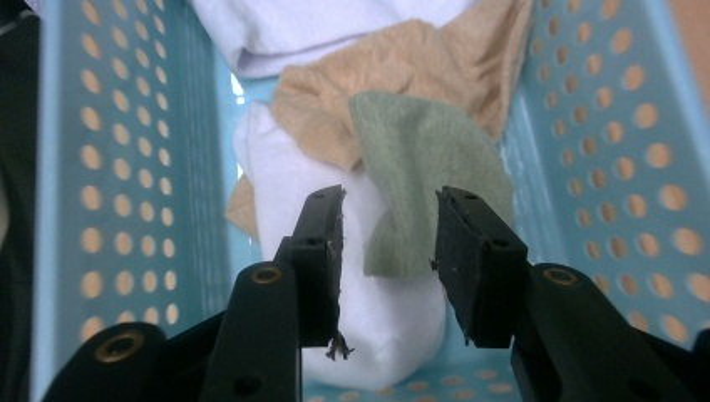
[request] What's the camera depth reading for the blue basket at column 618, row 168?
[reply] 14.4 cm
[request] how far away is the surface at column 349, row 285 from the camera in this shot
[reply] 16.3 cm
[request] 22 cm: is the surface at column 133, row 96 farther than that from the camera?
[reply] No
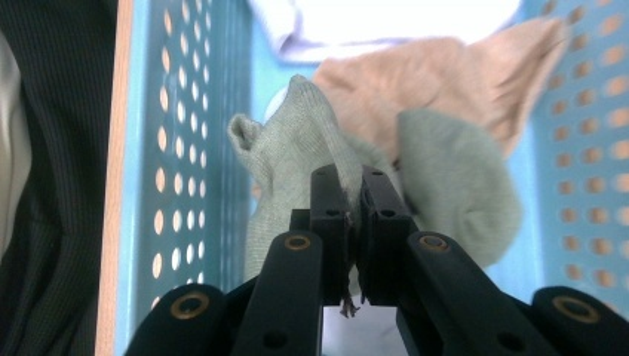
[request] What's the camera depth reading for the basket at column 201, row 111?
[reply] 15.8 cm
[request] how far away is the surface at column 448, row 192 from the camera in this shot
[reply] 14.6 cm
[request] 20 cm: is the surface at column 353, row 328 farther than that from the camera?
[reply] No
